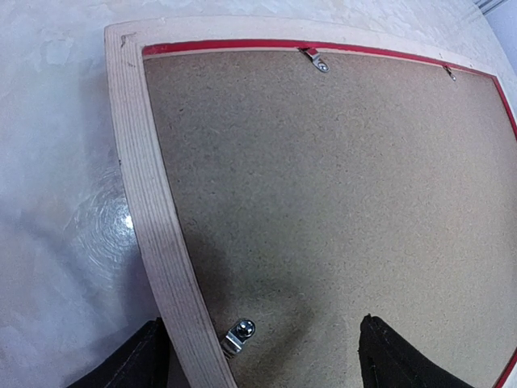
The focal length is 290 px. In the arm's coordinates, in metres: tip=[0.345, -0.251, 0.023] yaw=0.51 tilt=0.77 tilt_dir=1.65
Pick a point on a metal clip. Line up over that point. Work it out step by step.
Metal clip: pixel (311, 52)
Spot straight below the gripper: (257, 332)
Gap right in the picture ≈ 0.030 m
Gap up in the picture ≈ 0.131 m
Picture right, in the arm's axes = (cos(yaw), sin(yaw)) = (cos(0.51), sin(0.51)) = (0.873, 0.488)
Picture up, in the arm's axes = (-sin(yaw), cos(yaw)) = (-0.488, 0.873)
Move = gap right × picture right + gap up × picture up = 0.030 × (0.873, 0.488) + 0.131 × (-0.488, 0.873) = (-0.038, 0.129) m
Target = tip + move = (0.345, -0.251) + (-0.038, 0.129) = (0.307, -0.122) m
Length of the move = √((-0.038)² + 0.129²) = 0.134 m
Lined up before the move (within 0.02 m)? 0.134 ≥ 0.02, so no
